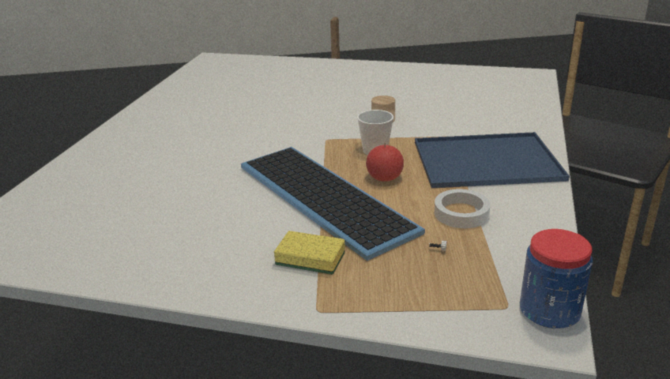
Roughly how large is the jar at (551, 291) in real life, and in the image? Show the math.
Actual size ≈ 13.9 cm
Opposite edges: (545, 326), (564, 230)
Size in the image = √((564 − 545)² + (326 − 230)²) = 98 px
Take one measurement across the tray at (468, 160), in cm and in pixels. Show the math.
Actual size ≈ 28.2 cm
Opposite edges: (422, 163), (554, 156)
Size in the image = √((554 − 422)² + (163 − 156)²) = 132 px
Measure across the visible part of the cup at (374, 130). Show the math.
Actual size ≈ 6.6 cm
Opposite edges: (360, 133), (391, 128)
Size in the image = √((391 − 360)² + (133 − 128)²) = 31 px
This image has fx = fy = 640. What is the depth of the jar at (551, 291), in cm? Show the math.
Distance from the camera = focal length × actual size ÷ size in the image = 640 × 13.9 ÷ 98 = 90.8 cm
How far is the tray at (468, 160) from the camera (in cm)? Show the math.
Distance from the camera = focal length × actual size ÷ size in the image = 640 × 28.2 ÷ 132 = 136.7 cm
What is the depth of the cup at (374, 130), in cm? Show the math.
Distance from the camera = focal length × actual size ÷ size in the image = 640 × 6.6 ÷ 31 = 136.3 cm
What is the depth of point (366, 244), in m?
1.078
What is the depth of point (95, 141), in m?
1.523
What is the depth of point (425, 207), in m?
1.210
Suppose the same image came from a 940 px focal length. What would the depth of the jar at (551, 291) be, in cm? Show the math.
Distance from the camera = focal length × actual size ÷ size in the image = 940 × 13.9 ÷ 98 = 133.3 cm
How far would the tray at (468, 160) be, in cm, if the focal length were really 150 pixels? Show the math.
Distance from the camera = focal length × actual size ÷ size in the image = 150 × 28.2 ÷ 132 = 32.0 cm
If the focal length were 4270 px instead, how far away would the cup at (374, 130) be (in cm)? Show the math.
Distance from the camera = focal length × actual size ÷ size in the image = 4270 × 6.6 ÷ 31 = 909.1 cm
